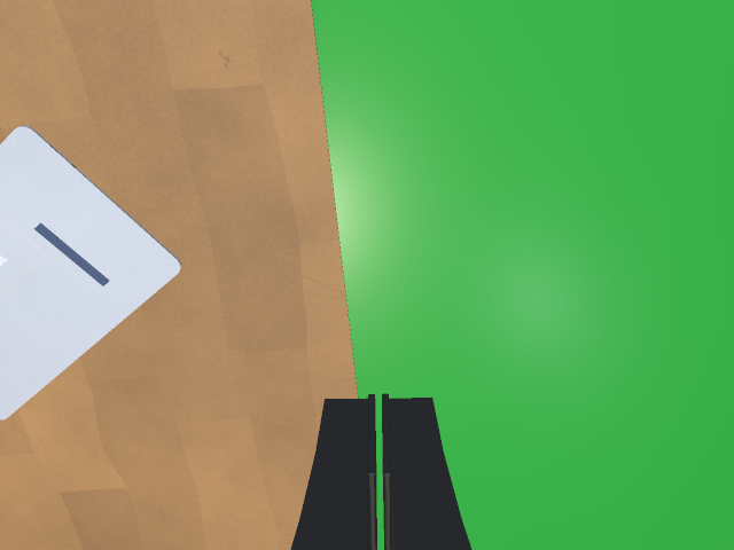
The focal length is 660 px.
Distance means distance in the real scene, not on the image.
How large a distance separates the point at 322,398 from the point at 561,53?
0.120m

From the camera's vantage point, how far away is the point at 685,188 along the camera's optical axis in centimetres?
17.6

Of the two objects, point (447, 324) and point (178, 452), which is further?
point (178, 452)

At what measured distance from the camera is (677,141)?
170 mm

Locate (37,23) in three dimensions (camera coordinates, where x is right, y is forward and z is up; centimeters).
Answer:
(-7.7, 15.4, 5.9)

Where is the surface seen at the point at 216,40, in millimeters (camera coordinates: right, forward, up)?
(-36, 156, 55)

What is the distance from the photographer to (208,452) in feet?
0.713

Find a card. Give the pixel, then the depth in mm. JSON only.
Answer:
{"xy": [63, 266], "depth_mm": 183}

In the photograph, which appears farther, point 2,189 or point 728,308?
point 728,308

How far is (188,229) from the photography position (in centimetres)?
17.9

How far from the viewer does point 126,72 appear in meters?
0.159

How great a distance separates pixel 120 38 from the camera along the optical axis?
15.5 centimetres

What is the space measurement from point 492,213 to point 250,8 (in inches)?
3.16

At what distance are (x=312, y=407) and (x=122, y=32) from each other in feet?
0.392

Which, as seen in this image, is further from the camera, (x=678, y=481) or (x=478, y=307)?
(x=678, y=481)

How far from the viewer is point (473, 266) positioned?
0.187 m

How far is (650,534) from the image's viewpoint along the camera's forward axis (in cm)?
24.0

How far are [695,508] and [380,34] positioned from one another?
0.642ft
